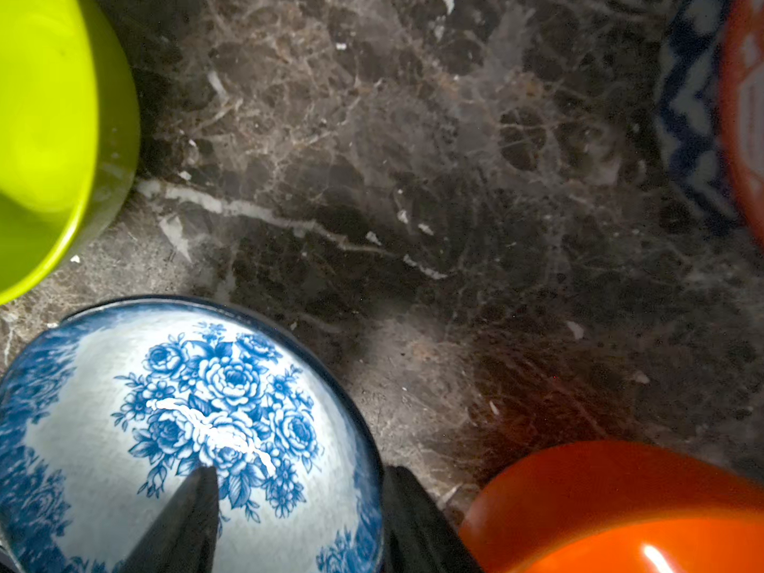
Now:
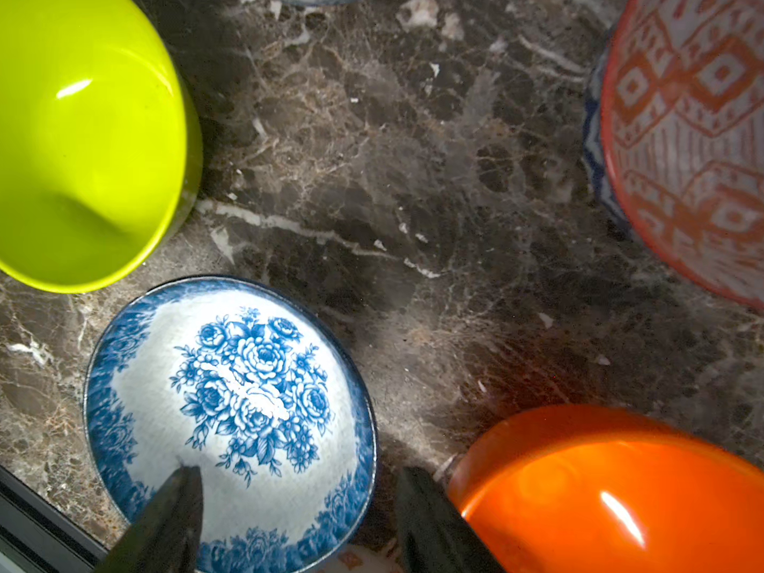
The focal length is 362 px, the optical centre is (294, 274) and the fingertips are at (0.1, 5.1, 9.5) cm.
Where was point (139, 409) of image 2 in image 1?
[71, 462]
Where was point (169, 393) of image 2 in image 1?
[112, 433]
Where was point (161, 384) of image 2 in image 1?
[101, 425]
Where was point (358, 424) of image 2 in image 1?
[357, 471]
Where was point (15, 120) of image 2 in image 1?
out of view
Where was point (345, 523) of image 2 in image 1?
out of view
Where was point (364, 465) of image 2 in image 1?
[367, 526]
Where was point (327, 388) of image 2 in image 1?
[313, 417]
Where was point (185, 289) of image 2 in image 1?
[117, 316]
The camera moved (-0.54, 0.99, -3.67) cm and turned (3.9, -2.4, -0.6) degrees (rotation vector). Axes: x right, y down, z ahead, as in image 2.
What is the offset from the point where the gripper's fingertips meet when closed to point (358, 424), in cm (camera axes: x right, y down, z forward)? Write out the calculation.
Match in image 1: (357, 471)
Lens distortion: small
Corrected for the turn = (357, 471) rotated by (-3.9, 2.4, 0.6) degrees = (373, 507)
Shift in y = 507 − 424 = 83 px
Pixels from centre = 507 − 274 = 233 px
Depth = (focal length × move down − pixels from centre × move ahead) / shift = (362 × 0.99 − 233 × (-3.67)) / 83 = (358.38 − (-855.11)) / 83 = 1213.49 / 83 = 14.6 cm
Right of the camera ≈ 2.6 cm
Down from the camera ≈ 5.6 cm
Offset = (right, down, depth) − fingertips = (2.6, 5.6, 14.6) − (0.1, 5.1, 9.5) = (2.5, 0.5, 5.1) cm
Between the fingers? no
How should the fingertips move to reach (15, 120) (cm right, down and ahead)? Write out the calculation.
Match in image 1: out of view, so can't triangulate
Depth ≈ 16.9 cm
Right of the camera ≈ -13.0 cm
Down from the camera ≈ -6.7 cm
Offset = (right, down, depth) − fingertips = (-13.0, -6.7, 16.9) − (0.1, 5.1, 9.5) = (-13.1, -11.8, 7.4) cm
Between the fingers? no
